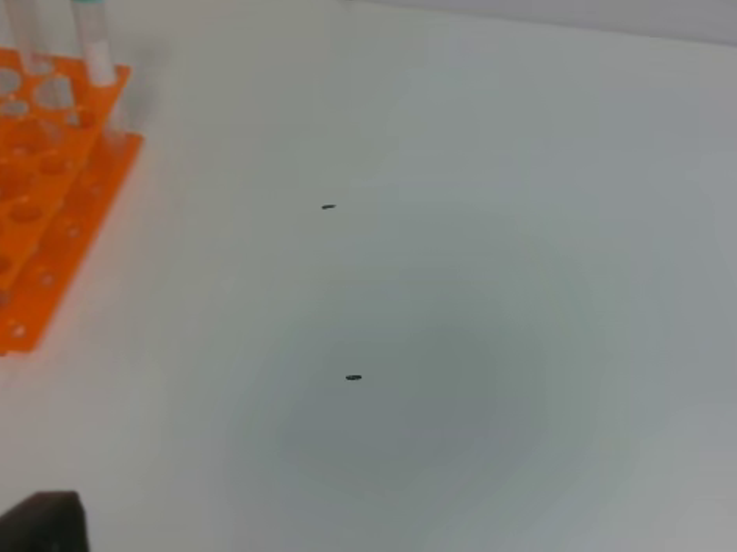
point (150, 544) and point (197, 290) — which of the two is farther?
point (197, 290)

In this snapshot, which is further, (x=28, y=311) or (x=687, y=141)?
(x=687, y=141)

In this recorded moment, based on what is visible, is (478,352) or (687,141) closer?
(478,352)

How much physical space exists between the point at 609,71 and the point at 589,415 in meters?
0.296

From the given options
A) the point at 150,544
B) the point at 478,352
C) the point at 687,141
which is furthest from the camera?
the point at 687,141

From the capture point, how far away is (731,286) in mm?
522

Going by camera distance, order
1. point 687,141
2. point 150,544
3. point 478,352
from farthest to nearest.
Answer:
point 687,141, point 478,352, point 150,544

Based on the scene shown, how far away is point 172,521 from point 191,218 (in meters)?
0.191

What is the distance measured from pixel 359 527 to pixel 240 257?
0.177 metres

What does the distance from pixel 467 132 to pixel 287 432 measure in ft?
0.827

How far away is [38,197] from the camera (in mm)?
467

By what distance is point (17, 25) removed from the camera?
499 mm

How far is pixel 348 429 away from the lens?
45.0 cm

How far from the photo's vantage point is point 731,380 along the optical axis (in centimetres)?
47.7

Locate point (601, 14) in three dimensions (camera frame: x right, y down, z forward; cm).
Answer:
(16.7, -18.6, 68.8)

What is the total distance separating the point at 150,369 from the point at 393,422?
0.122 m

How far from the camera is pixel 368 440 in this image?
1.461ft

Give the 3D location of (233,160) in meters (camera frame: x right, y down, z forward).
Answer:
(-0.081, -0.069, 0.581)

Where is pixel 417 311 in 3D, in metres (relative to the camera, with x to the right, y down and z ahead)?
(0.026, 0.019, 0.502)

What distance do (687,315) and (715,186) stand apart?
11.3cm

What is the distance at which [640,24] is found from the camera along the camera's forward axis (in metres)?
0.688

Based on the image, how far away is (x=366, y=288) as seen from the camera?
51.3cm

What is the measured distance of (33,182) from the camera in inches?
18.67
